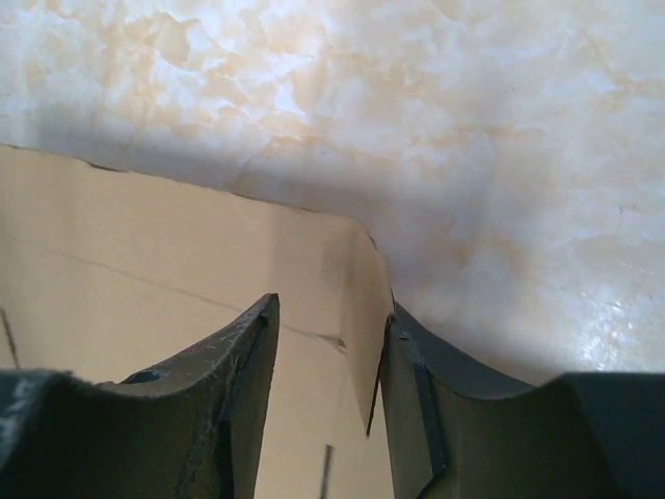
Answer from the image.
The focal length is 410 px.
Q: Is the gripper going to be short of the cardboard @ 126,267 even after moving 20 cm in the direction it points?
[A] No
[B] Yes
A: A
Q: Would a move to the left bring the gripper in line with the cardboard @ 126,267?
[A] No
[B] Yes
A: B
